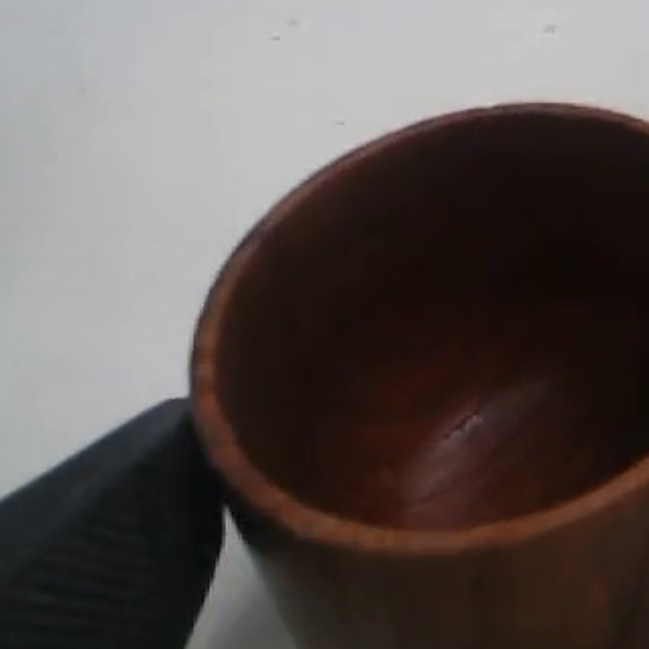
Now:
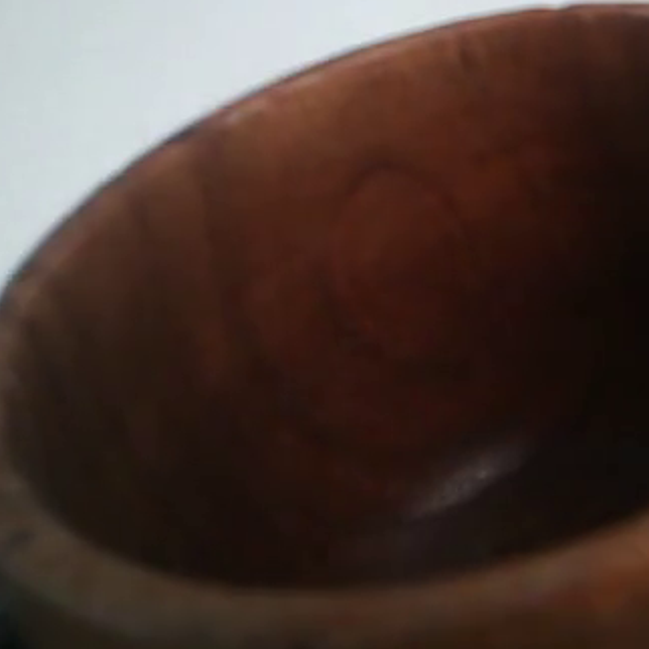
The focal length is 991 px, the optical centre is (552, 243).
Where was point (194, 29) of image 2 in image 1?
out of view
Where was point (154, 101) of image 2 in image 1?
out of view
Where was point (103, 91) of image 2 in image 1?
out of view
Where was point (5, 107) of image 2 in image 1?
out of view
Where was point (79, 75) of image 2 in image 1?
out of view
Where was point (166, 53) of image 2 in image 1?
out of view
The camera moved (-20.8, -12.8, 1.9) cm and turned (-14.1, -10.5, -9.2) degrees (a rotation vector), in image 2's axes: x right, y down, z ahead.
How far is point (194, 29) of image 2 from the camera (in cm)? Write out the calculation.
Same point in image 1: out of view, so can't triangulate
Estimated depth ~ 41.2 cm
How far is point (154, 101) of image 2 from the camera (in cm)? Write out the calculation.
Same point in image 1: out of view, so can't triangulate
Estimated depth ~ 39.4 cm
